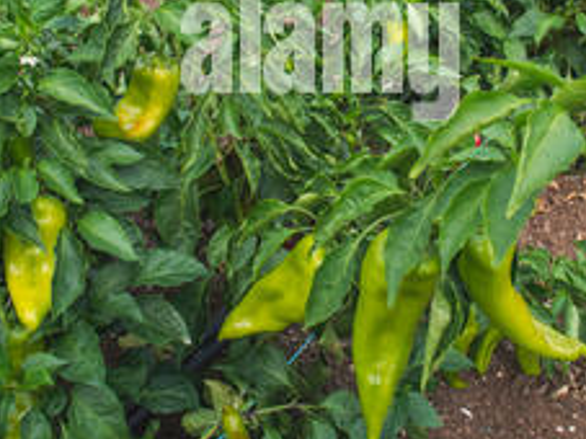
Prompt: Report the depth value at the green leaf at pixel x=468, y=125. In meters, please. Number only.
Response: 0.487

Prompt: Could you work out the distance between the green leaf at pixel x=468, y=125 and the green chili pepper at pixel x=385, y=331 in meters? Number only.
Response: 0.186

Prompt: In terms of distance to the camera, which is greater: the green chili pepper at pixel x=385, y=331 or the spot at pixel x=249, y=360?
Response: spot at pixel x=249, y=360

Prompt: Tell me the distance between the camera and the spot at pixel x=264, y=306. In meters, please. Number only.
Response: 0.724

